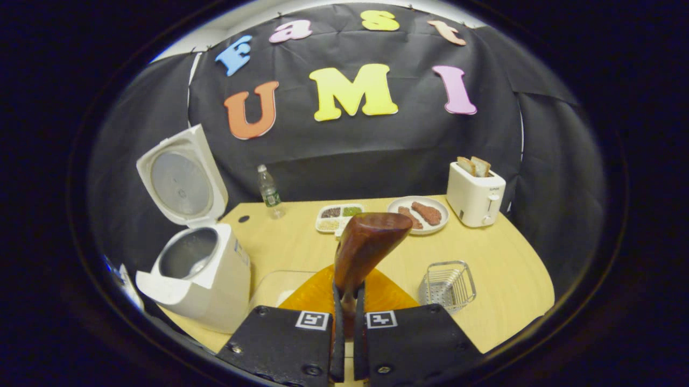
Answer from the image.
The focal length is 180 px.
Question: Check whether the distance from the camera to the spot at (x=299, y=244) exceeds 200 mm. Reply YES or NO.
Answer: YES

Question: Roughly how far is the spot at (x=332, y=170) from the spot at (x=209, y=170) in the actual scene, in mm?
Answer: 522 mm

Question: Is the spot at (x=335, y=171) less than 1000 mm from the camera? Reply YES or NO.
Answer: YES

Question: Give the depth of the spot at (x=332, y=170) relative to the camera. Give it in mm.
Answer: 729 mm

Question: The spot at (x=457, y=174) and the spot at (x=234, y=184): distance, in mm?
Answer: 941 mm

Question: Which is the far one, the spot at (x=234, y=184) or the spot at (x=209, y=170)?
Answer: The spot at (x=234, y=184)

